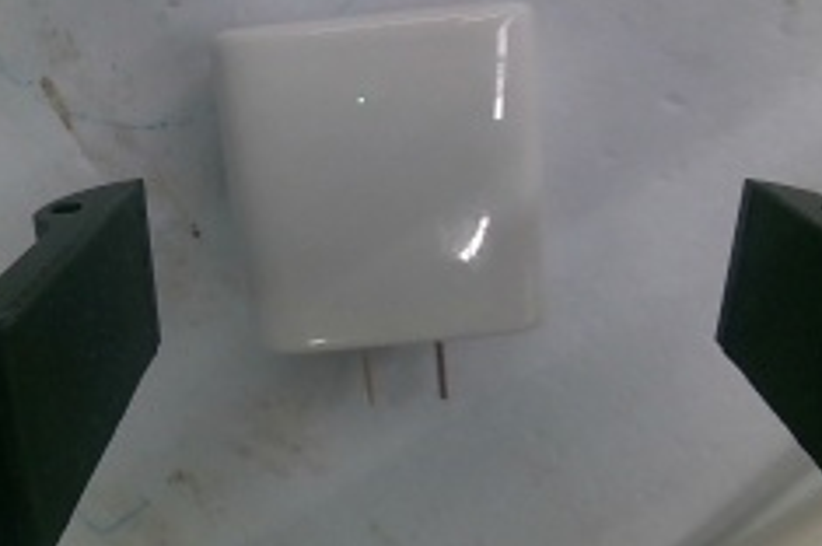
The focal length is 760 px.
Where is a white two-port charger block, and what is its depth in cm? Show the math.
Position in the image: (379, 103)
Endpoints: (370, 19), (401, 339)
Size in the image = √((401 − 370)² + (339 − 19)²) = 321 px
Real size ≈ 4.6 cm
Depth = focal length × real size ÷ size in the image = 760 × 4.6 ÷ 321 = 10.9 cm
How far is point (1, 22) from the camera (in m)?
0.130
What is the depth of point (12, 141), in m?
0.135
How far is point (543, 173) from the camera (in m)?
0.135
